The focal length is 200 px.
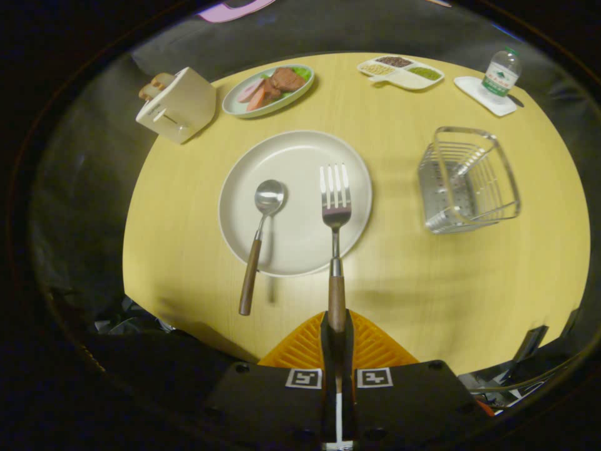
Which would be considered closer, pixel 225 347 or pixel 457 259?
pixel 457 259

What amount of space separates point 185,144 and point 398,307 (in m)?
0.566

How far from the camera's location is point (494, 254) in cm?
17.4

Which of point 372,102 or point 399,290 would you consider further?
point 372,102

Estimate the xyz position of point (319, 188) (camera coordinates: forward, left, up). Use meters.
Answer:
(0.263, -0.024, 0.056)

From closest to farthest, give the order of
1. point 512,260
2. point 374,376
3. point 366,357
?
point 374,376 < point 366,357 < point 512,260

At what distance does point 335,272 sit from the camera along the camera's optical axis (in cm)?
13.7

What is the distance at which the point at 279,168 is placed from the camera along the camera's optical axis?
0.287m

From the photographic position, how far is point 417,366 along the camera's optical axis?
55mm

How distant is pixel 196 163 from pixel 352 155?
31.4 cm

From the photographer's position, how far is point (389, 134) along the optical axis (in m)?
0.259

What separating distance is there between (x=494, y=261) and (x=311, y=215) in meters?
0.258

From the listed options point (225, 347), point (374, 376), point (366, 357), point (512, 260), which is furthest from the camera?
point (225, 347)

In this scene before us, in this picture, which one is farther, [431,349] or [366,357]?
[431,349]

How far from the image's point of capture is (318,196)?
262mm

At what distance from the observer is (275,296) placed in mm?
258

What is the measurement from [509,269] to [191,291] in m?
0.496

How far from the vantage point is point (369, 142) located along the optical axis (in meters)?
0.265

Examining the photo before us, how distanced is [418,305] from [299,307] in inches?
5.89

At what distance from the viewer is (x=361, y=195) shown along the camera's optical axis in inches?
9.14

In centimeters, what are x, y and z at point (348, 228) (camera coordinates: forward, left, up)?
(23.3, -5.5, -0.4)

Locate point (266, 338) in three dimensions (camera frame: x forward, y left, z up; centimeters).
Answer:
(24.9, 5.7, -18.2)

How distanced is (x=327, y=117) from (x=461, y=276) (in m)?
0.341
